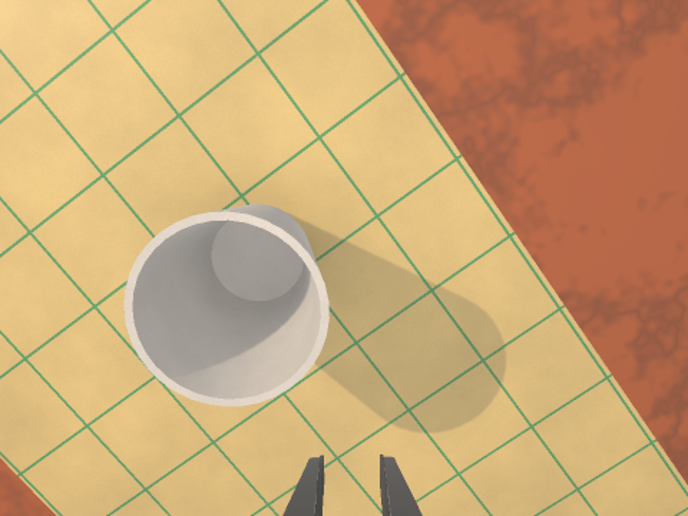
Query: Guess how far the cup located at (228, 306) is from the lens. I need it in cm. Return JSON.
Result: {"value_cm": 29.9}
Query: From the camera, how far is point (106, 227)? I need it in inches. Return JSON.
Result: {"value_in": 12.1}
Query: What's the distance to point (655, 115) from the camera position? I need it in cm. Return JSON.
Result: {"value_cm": 29.7}
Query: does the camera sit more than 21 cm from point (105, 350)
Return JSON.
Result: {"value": true}
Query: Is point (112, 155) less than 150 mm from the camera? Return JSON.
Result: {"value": false}
